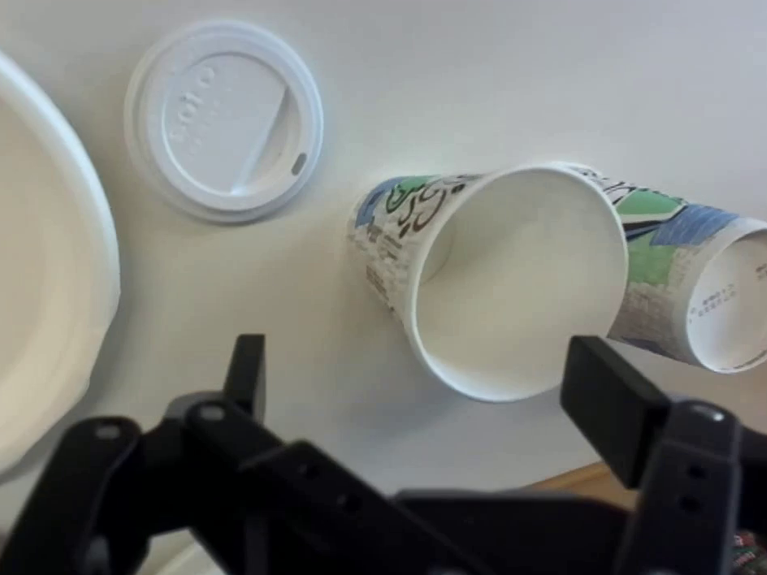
Question: Suppose a robot must pull the white lid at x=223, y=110, not push it, so it ends up further off-centre in the image. Which side of the white lid should the gripper hold, left or right?
Answer: Left.

Question: Should someone behind the camera, looking the same way, grab the white lid with their right or left hand to avoid reaching across their body?
Answer: Left.

